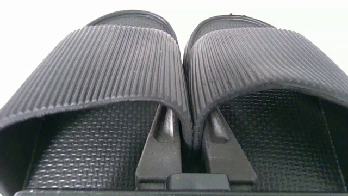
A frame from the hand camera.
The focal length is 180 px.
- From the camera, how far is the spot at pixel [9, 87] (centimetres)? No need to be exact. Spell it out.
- twenty-one centimetres
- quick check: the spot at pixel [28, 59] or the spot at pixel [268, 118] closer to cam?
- the spot at pixel [268, 118]
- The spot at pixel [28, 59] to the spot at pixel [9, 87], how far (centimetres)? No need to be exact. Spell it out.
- five centimetres
